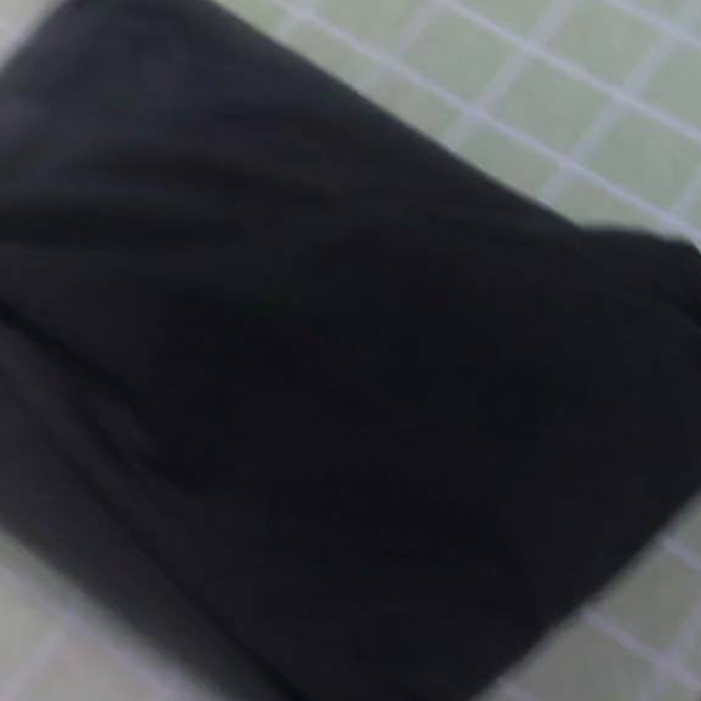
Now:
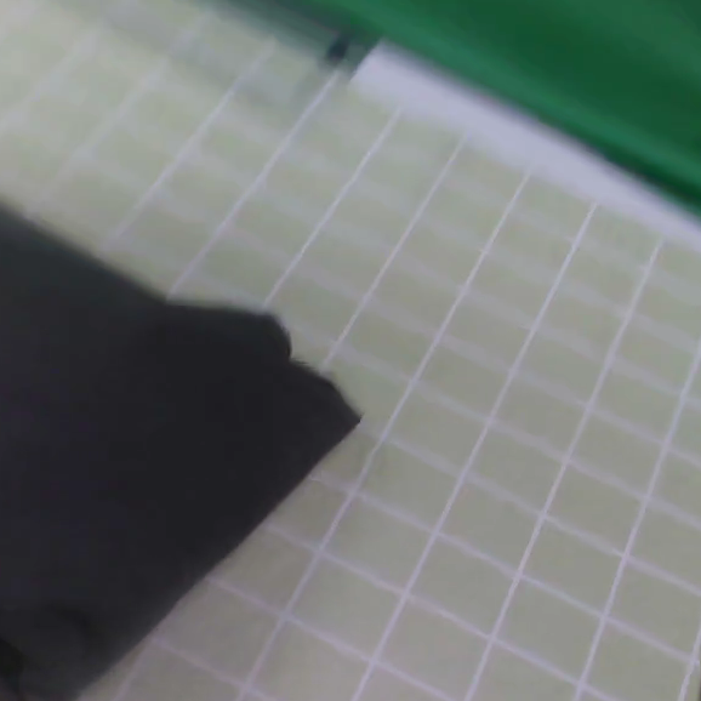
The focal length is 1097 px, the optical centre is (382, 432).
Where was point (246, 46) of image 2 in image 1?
out of view
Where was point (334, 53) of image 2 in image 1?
out of view
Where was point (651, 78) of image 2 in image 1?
out of view
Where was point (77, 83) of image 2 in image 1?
out of view
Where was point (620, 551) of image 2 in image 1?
out of view
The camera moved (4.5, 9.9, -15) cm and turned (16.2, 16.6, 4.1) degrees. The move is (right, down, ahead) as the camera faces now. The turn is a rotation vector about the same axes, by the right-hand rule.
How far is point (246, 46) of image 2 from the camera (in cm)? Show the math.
Match in image 1: out of view, so can't triangulate
Estimated depth ≈ 74.8 cm
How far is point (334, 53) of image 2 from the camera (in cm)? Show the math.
Match in image 1: out of view, so can't triangulate
Estimated depth ≈ 76.0 cm
